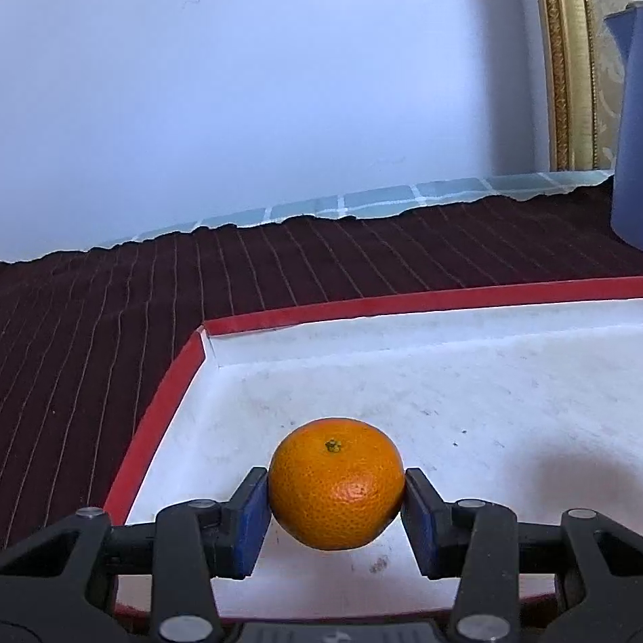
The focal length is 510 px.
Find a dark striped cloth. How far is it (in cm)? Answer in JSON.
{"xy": [11, 428], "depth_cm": 30.7}
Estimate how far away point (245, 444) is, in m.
0.266
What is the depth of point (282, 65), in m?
0.731
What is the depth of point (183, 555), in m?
0.081
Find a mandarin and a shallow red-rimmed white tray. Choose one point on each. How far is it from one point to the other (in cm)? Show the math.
Mandarin: at (335, 471), depth ≈ 13.4 cm
Shallow red-rimmed white tray: at (542, 400), depth ≈ 25.7 cm
Gap across the image ≈ 11.1 cm
Depth gap = 25.7 - 13.4 = 12.3 cm
Total distance = sqrt(gap across the image^2 + depth gap^2) = sqrt(11.1^2 + 12.3^2) = 16.6 cm
